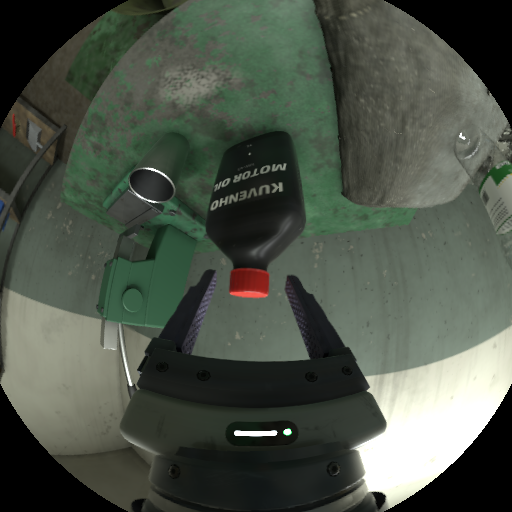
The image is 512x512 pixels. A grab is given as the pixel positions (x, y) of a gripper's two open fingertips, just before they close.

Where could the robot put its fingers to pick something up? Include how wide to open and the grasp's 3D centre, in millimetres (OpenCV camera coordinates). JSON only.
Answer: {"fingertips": [[133, 160], [183, 184]], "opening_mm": 90, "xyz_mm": [-141, -122, 202]}

